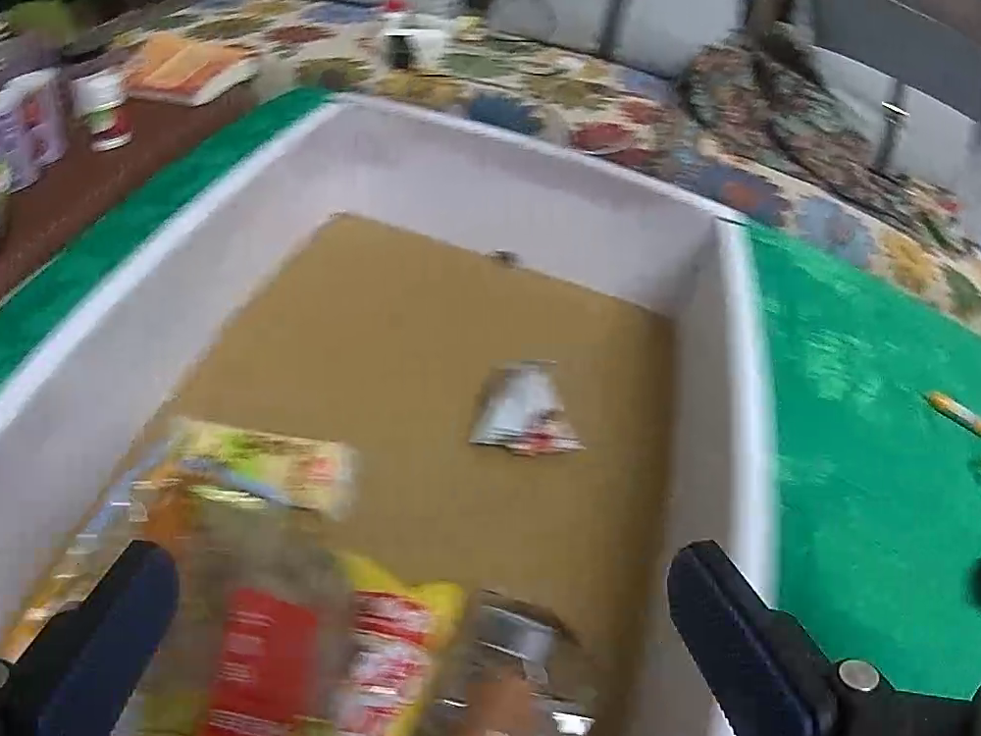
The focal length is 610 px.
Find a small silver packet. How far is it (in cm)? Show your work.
Pixel: (525, 412)
Edges: (524, 362), (524, 454)
Size in pixels = 454 - 362 = 92 px
Real size ≈ 5.5 cm
Distance = focal length × real size / size in pixels = 610 × 5.5 / 92 = 36.5 cm
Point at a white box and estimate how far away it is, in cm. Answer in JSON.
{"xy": [253, 162], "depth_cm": 35.9}
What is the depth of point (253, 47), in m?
0.98
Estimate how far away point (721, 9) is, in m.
1.01
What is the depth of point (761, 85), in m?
1.03
